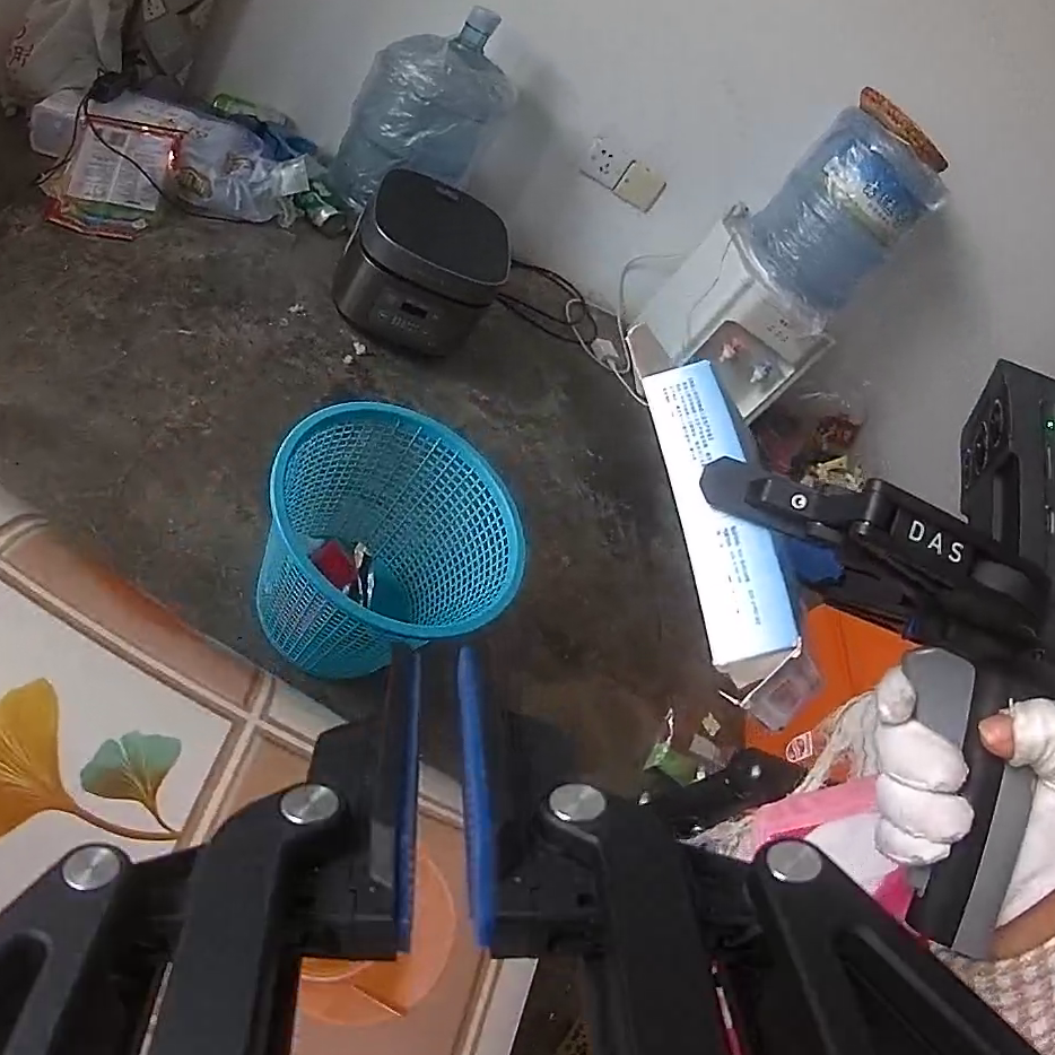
Operator: Point to a dark cooker, then give the depth in centimeters. Write "not visible" for anything that's not in the picture.
Robot: x=424, y=270, 95.2 centimetres
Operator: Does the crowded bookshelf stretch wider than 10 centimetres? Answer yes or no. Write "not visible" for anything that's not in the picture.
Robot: not visible
